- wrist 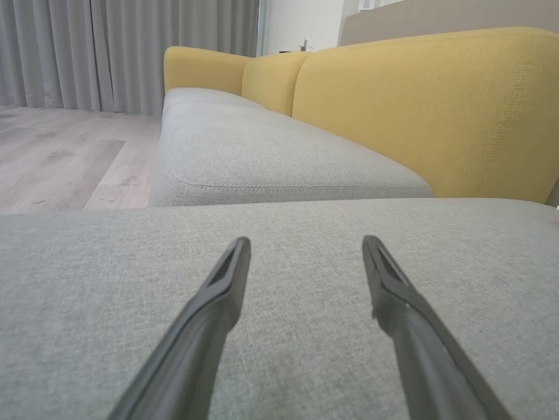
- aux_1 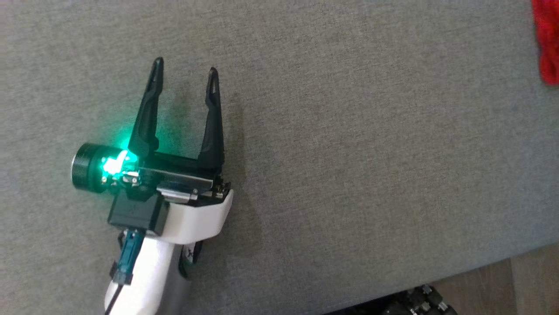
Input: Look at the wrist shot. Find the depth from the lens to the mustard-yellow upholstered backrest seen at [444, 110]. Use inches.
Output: 24.5
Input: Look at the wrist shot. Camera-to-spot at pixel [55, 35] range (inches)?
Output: 105.2
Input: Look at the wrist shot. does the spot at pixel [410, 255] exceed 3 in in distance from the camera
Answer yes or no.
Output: Yes
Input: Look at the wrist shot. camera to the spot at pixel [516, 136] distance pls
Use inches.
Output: 20.5
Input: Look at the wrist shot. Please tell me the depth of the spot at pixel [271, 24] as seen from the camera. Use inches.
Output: 107.7
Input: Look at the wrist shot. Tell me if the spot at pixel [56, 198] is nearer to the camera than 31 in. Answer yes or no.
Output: No
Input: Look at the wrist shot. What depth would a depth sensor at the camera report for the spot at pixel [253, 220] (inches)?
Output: 8.9
